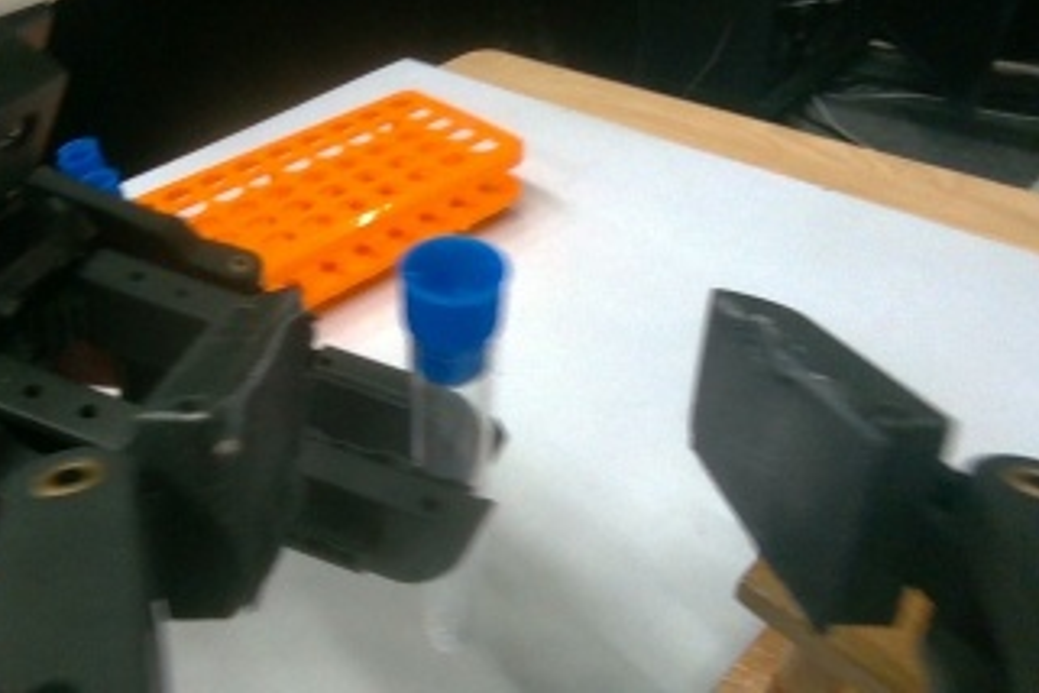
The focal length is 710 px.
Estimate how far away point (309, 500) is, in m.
0.12
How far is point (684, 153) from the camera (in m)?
0.47
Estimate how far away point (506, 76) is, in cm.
65.4
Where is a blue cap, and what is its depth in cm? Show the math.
Location: (451, 263)
Edge pixels: (453, 238), (453, 383)
Size in pixels = 383 - 238 = 145 px
True size ≈ 2.2 cm
Distance = focal length · true size / size in pixels = 710 · 2.2 / 145 = 10.8 cm
